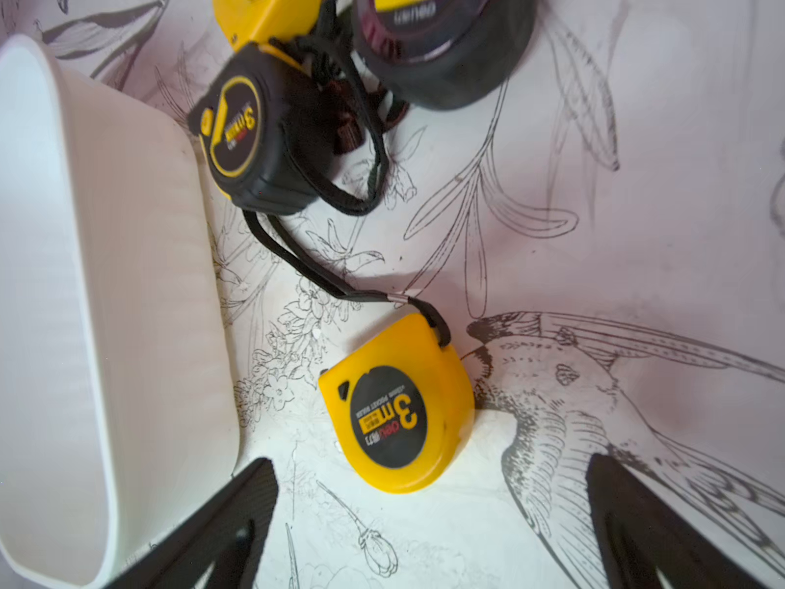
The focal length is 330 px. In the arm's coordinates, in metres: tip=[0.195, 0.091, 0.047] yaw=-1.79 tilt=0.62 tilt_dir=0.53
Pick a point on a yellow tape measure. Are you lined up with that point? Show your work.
Yellow tape measure: pixel (399, 408)
Going straight down, the gripper lands at: (463, 440)
Gap right in the picture ≈ -0.023 m
Gap up in the picture ≈ 0.009 m
Picture right, in the arm's axes = (cos(yaw), sin(yaw)) = (cos(-1.79), sin(-1.79)) = (-0.217, -0.976)
Picture up, in the arm's axes = (-sin(yaw), cos(yaw)) = (0.976, -0.217)
Move = gap right * picture right + gap up * picture up = -0.023 * (-0.217, -0.976) + 0.009 * (0.976, -0.217) = (0.014, 0.020) m
Goal = tip + move = (0.195, 0.091) + (0.014, 0.020) = (0.209, 0.111) m
Distance to move = sqrt(0.014^2 + 0.020^2) = 0.024 m
Lined up (within 0.02 m)? 0.024 >= 0.02, so no
